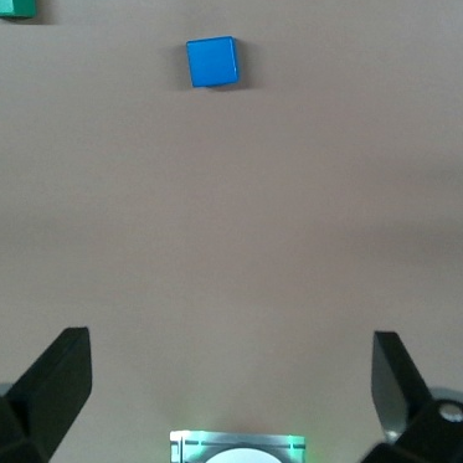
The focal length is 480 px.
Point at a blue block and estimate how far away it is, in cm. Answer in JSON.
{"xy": [211, 56], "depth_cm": 51.8}
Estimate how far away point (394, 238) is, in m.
0.618
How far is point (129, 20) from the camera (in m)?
0.551
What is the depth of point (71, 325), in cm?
64.6
